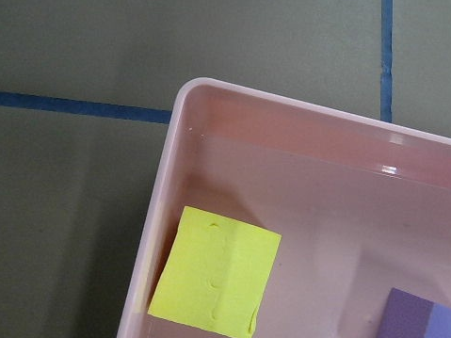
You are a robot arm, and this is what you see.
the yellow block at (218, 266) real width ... 5.7 cm.
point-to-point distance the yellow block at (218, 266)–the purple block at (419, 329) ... 13.4 cm.
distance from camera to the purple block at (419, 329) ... 27.7 cm.
